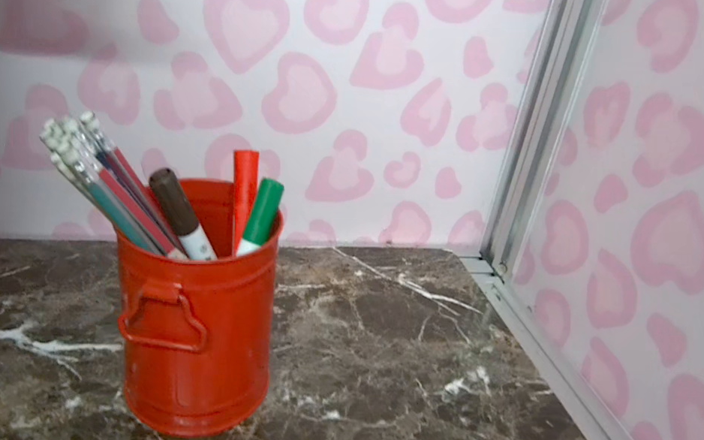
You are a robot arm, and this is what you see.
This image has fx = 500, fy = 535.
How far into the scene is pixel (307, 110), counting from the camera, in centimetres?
48.5

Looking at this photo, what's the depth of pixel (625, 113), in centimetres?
44.8

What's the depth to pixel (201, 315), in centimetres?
25.7

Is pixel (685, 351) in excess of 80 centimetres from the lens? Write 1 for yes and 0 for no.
0

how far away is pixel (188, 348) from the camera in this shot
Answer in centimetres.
26.2

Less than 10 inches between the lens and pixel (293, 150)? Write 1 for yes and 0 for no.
0

